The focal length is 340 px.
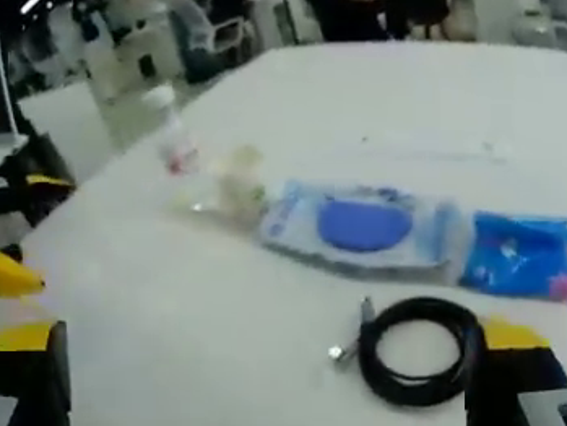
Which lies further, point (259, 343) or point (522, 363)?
point (259, 343)

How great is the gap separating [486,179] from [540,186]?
7.8 cm

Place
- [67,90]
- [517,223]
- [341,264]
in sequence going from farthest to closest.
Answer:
[67,90] > [341,264] > [517,223]

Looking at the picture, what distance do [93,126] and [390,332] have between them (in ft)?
7.048

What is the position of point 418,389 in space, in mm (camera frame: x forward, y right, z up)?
(223, 102, -135)

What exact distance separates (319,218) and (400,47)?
0.726 metres

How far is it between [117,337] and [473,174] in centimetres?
47.2

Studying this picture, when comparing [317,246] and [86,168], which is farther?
[86,168]

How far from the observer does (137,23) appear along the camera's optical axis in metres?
4.184

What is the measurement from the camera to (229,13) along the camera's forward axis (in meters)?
2.787

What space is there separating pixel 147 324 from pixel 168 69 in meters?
4.630

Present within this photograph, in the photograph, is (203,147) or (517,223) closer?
(517,223)

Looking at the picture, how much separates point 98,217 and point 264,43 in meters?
3.296

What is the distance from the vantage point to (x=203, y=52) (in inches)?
116.63

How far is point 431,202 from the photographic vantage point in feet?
1.230

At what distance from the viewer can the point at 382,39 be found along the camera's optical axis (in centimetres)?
215.6

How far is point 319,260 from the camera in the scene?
36.2cm

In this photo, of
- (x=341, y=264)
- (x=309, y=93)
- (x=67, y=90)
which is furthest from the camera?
(x=67, y=90)

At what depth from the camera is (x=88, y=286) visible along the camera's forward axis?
397 mm

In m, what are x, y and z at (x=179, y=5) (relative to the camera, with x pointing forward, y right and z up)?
(2.767, -0.990, 1.979)

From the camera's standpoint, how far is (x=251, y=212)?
42.0 centimetres

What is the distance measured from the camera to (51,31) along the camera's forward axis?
3.585m

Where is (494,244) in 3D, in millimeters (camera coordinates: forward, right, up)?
(287, 203, -35)
